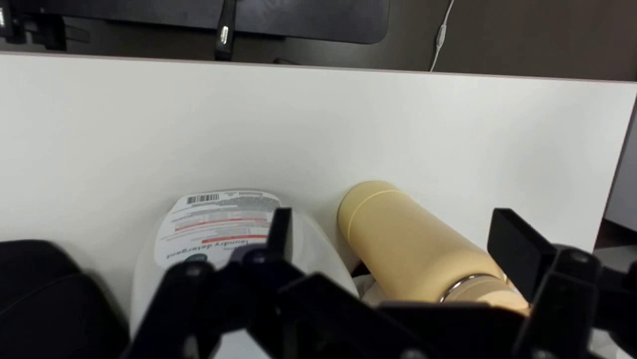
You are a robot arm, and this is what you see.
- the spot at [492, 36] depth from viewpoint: 1.44 meters
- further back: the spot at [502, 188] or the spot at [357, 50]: the spot at [357, 50]
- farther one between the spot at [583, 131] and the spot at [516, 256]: the spot at [583, 131]
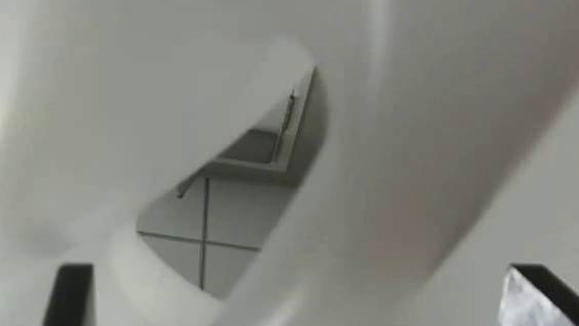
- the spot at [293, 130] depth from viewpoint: 2.57 meters
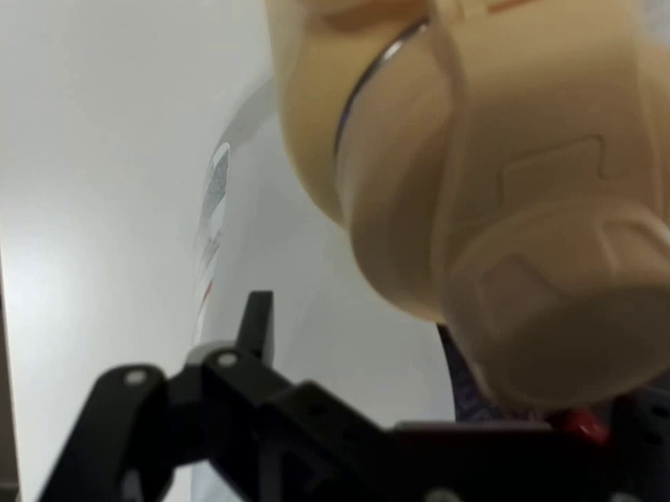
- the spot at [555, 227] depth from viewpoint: 0.09 meters
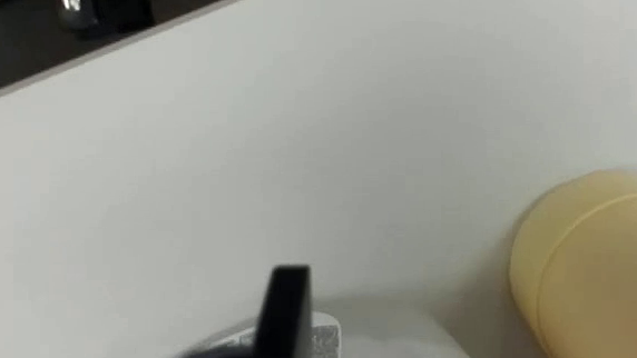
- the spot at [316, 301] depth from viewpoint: 0.39 meters
